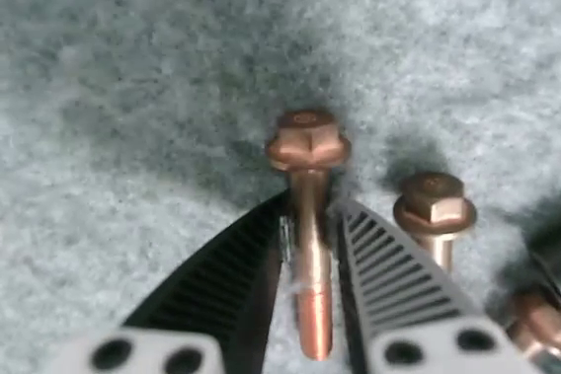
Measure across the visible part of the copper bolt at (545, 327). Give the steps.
Actual span: about 1.6 cm
Endpoints: (545, 290), (545, 351)
Span in pixels = 351 - 290 = 61 px
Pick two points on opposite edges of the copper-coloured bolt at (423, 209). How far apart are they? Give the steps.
Actual span: about 1.7 cm
Endpoints: (399, 198), (465, 230)
Span in pixels = sqrt((465 - 399)^2 + (230 - 198)^2) = 73 px
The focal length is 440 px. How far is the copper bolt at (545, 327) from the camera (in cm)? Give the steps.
Distance from the camera = focal length * actual span / span in pixels = 440 * 1.6 / 61 = 11.5 cm
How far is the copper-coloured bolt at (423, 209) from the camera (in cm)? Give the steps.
Distance from the camera = focal length * actual span / span in pixels = 440 * 1.7 / 73 = 10.2 cm
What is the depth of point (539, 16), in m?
0.104
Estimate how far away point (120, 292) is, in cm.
12.7
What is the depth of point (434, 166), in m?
0.116
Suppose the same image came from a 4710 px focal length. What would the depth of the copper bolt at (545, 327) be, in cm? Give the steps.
Distance from the camera = focal length * actual span / span in pixels = 4710 * 1.6 / 61 = 123.5 cm
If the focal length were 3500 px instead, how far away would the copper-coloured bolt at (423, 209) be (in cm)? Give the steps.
Distance from the camera = focal length * actual span / span in pixels = 3500 * 1.7 / 73 = 81.5 cm
